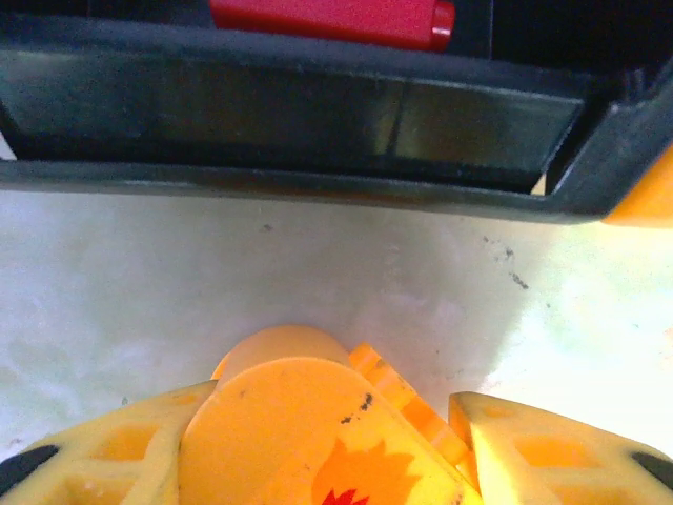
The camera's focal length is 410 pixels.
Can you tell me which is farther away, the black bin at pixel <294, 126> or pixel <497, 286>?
Pixel <497, 286> is more distant.
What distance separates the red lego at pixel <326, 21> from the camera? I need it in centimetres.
Close to 6.9 centimetres.
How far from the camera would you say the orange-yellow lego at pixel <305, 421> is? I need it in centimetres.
Looks like 6.7 centimetres.
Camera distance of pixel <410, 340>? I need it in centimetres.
Around 10.5 centimetres.
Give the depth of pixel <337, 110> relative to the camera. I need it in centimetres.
Looks like 6.2 centimetres.
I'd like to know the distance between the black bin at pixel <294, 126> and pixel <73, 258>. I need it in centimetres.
My estimate is 6.7 centimetres.
